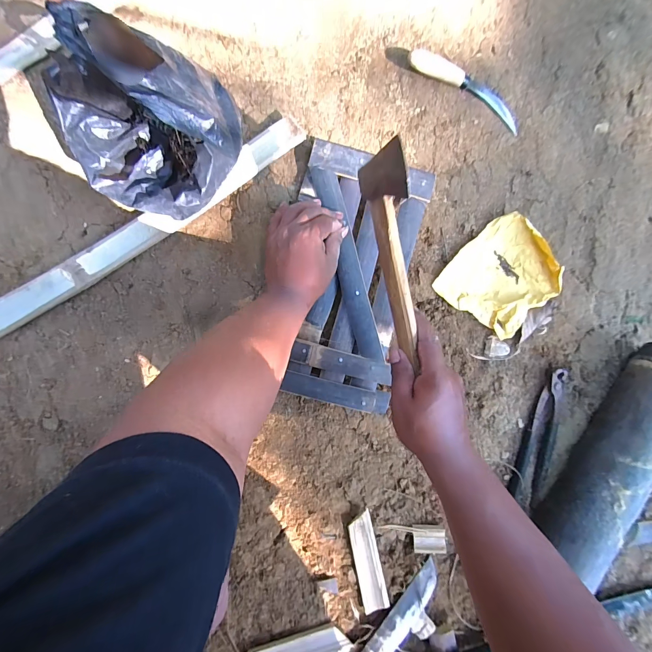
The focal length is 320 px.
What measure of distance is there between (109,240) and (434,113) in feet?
1.641

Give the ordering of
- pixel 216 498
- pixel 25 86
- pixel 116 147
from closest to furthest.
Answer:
pixel 216 498 < pixel 116 147 < pixel 25 86

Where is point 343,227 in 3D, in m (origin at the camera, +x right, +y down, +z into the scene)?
(0.023, -0.130, 0.425)

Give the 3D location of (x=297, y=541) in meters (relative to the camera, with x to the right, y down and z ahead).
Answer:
(-0.041, 0.310, 0.462)

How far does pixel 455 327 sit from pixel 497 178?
0.794ft

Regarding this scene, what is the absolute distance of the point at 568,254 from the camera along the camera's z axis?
526 millimetres

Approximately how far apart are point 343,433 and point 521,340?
317 millimetres

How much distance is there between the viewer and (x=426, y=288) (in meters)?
0.484

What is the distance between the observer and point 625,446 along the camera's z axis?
45.1cm

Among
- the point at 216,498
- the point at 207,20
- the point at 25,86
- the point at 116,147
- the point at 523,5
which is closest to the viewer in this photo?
the point at 216,498

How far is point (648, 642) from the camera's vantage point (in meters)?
0.540

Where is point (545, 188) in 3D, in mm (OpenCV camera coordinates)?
(354, -222, 518)

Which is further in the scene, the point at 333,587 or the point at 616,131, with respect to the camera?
the point at 616,131

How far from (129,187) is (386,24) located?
0.458 metres

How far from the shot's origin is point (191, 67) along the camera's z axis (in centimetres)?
32.2

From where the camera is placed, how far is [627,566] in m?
0.545

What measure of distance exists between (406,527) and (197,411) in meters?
0.423

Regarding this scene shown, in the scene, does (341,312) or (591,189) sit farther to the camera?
(591,189)

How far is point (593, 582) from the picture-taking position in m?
0.421

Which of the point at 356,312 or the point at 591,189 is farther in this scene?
the point at 591,189

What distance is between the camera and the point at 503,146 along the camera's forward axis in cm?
50.6

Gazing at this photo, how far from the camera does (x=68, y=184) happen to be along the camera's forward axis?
0.420 meters

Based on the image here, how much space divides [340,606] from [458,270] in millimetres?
526
